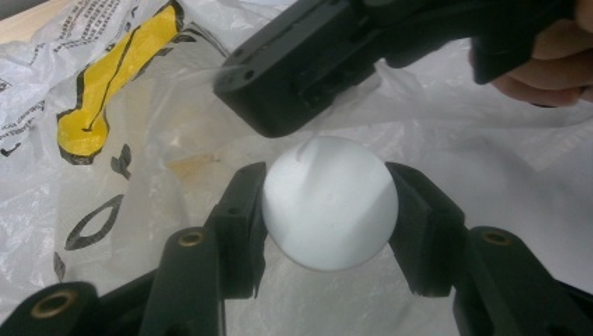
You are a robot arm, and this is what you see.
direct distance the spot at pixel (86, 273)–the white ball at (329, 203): 6 inches
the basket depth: not in view
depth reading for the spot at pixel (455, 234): 3 inches
